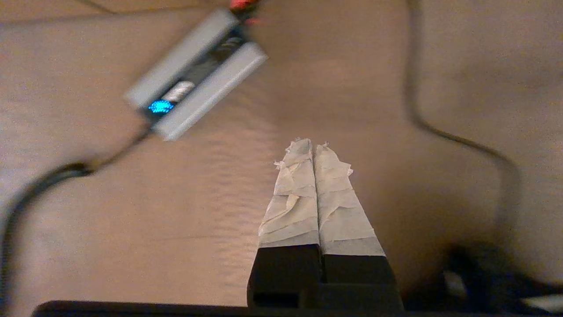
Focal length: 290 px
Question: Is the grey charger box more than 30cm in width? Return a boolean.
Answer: false

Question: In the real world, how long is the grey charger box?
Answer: 19.6cm

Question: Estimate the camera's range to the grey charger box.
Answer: 44.6cm

